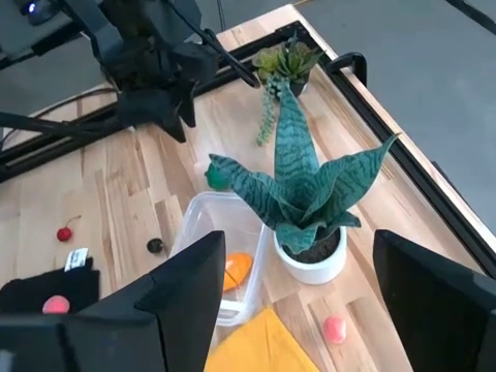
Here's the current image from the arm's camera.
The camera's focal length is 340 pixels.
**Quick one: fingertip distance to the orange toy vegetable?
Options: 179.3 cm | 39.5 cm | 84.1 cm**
39.5 cm

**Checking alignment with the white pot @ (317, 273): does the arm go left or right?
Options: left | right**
right

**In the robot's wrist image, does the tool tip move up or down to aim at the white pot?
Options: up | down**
down

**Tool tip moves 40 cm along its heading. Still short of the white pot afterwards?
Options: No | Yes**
No

